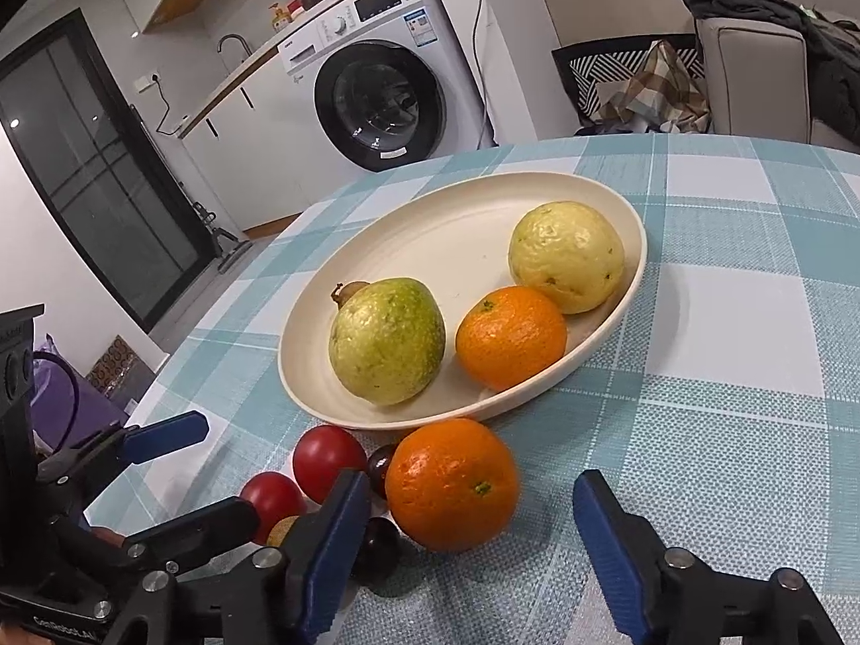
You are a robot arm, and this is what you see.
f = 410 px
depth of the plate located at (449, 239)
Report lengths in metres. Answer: Around 0.253 m.
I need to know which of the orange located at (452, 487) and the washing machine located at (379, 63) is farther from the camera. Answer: The washing machine is further.
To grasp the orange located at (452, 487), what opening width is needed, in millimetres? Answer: Around 38 mm across.
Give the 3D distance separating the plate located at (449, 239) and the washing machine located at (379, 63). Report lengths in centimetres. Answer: About 106.6 cm apart.
